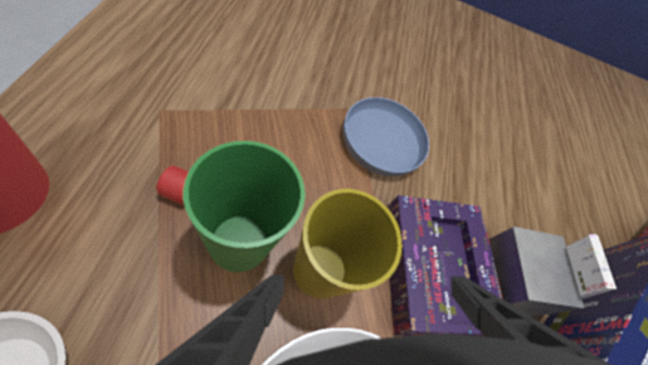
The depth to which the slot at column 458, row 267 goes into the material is 1.4 centimetres.
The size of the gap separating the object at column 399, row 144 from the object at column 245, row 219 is 12.5 centimetres.
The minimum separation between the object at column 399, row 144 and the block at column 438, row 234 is 3.6 centimetres.
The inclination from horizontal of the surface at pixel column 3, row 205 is 88°.
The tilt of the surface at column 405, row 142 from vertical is 90°.
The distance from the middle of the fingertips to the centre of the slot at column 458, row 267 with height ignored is 16.2 centimetres.
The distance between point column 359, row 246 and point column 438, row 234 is 10.2 centimetres.
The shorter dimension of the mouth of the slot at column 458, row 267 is 4.2 centimetres.
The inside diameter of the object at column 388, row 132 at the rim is 10.6 centimetres.
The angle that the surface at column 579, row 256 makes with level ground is 77°.
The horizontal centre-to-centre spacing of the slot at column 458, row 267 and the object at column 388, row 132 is 16.9 centimetres.
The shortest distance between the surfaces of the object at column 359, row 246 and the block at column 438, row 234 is 4.2 centimetres.
